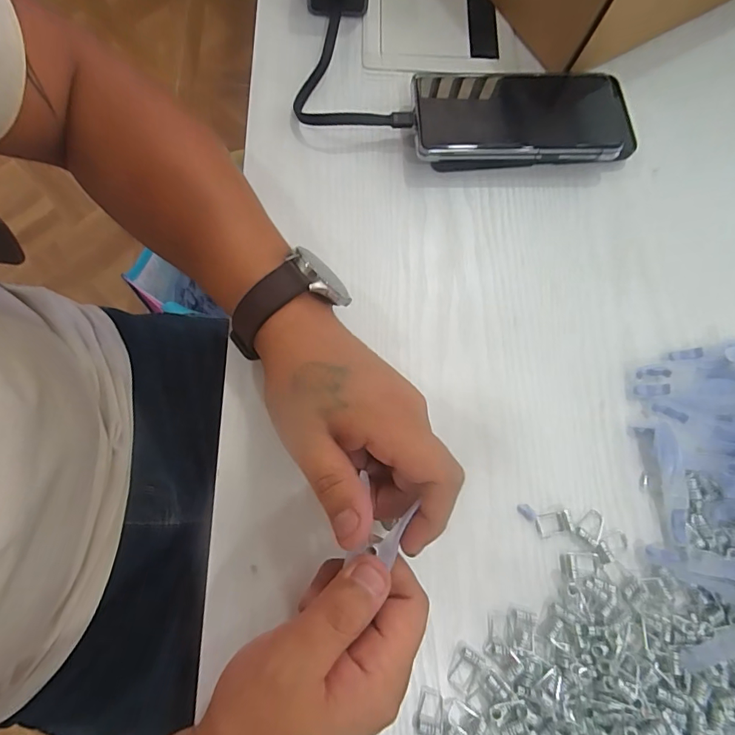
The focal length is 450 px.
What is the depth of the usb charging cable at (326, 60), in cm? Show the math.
Endpoints: (293, 113), (413, 113)
Actual size ≈ 9.7 cm
Size in the image = 413 - 293 = 120 px
Depth = focal length * actual size / size in the image = 450 * 9.7 / 120 = 36.4 cm
